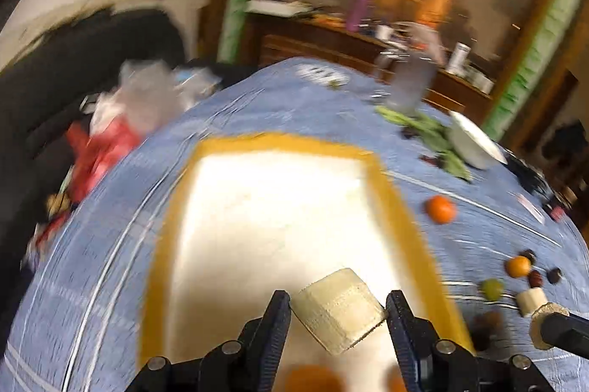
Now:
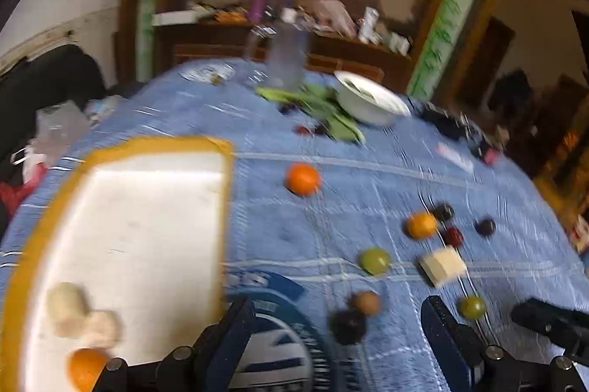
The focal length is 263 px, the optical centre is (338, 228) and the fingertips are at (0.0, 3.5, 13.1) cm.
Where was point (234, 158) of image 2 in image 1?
[382, 175]
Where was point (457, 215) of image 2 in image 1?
[536, 261]
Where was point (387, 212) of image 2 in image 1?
[493, 250]
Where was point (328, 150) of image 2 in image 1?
[448, 183]
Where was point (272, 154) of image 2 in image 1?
[407, 177]
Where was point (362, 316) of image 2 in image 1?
[492, 330]
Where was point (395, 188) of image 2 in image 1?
[497, 229]
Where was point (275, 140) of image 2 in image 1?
[405, 164]
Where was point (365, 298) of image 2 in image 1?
[488, 317]
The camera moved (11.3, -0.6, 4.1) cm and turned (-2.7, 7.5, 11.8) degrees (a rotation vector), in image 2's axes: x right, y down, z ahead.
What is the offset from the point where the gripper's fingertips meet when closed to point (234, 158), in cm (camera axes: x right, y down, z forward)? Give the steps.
In image 1: (382, 175)
Lens distortion: too large to triangulate
Estimated depth ≈ 27.0 cm
Right of the camera ≈ -11.6 cm
Down from the camera ≈ -7.9 cm
Offset = (right, down, depth) - fingertips = (-11.6, -7.9, 27.0) - (0.0, 3.5, 13.1) = (-11.6, -11.4, 13.9) cm
If I closed now, would that point be between the fingertips? no
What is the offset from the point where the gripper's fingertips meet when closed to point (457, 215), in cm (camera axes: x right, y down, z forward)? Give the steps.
In image 1: (536, 261)
Lens distortion: too large to triangulate
Estimated depth ≈ 33.7 cm
Right of the camera ≈ 16.4 cm
Down from the camera ≈ -1.8 cm
Offset = (right, down, depth) - fingertips = (16.4, -1.8, 33.7) - (0.0, 3.5, 13.1) = (16.4, -5.3, 20.6) cm
If I closed now, would that point be between the fingertips? no
